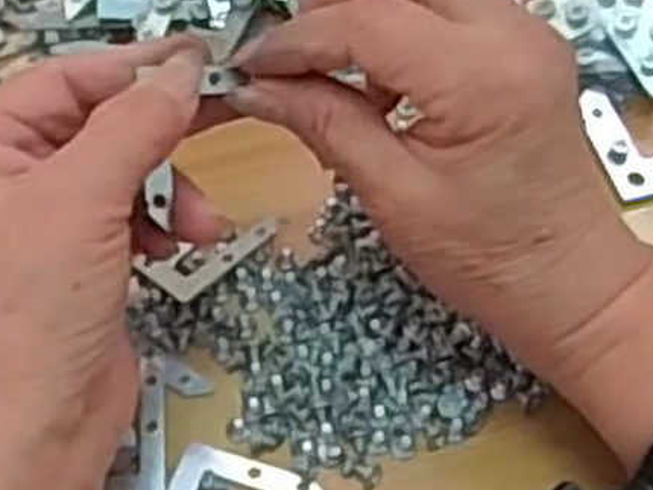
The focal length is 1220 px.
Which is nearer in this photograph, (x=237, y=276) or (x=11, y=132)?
(x=11, y=132)

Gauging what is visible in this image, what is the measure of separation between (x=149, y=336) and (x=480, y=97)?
0.132 m

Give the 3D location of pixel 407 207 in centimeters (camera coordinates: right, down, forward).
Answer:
(2.0, -1.0, 30.3)

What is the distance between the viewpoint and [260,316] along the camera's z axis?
36.4 cm

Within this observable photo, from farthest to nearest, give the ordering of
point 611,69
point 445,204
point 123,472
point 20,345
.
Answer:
1. point 611,69
2. point 123,472
3. point 445,204
4. point 20,345

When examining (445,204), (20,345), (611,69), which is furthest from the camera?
(611,69)

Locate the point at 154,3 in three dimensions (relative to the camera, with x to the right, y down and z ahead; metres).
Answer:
(-0.059, -0.083, 0.415)

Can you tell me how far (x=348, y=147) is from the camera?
0.310 metres

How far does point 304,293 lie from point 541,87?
0.369 feet

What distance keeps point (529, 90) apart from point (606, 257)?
0.051m

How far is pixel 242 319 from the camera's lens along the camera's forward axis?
36.4cm

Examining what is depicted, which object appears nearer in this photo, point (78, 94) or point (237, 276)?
point (78, 94)

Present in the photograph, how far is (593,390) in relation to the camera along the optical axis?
30.7 cm

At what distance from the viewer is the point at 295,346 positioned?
359 millimetres

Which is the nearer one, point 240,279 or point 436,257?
point 436,257

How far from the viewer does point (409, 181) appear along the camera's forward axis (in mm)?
302

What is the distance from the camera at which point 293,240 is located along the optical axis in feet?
1.250

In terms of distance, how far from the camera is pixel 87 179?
0.917 ft

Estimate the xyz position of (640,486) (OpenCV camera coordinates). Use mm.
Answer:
(79, 60, 306)

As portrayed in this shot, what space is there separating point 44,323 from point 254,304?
103 millimetres

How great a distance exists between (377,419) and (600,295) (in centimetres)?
7.9

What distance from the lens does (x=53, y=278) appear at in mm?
272

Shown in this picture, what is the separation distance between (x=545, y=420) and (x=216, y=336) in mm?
99
